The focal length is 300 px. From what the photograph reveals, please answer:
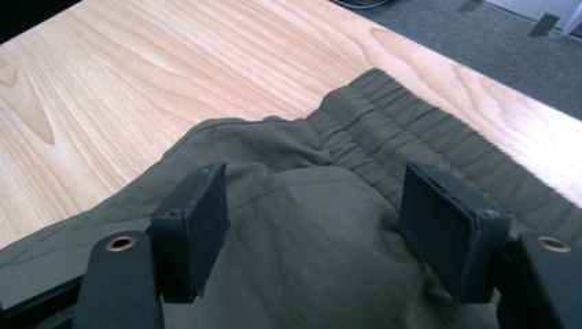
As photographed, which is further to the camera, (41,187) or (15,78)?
(15,78)

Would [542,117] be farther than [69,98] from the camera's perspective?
No

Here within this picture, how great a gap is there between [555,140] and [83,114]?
255 mm

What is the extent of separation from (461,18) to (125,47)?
1256 millimetres

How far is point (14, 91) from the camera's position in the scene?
19.9cm

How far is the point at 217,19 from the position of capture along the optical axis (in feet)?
0.696

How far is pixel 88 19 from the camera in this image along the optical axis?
23.0 cm

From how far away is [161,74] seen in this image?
0.191 meters

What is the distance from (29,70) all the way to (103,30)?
5.7 cm

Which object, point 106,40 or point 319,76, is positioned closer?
point 319,76

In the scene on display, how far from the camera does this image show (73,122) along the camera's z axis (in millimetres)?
179

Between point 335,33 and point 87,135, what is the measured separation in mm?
163

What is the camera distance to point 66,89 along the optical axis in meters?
0.194

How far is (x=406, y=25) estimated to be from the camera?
111.8 cm

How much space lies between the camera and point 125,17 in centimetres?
22.7

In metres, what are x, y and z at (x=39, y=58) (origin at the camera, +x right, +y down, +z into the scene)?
(-0.181, -0.077, 0.214)

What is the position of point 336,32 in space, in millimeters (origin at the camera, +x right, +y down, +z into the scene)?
(30, -85, 191)
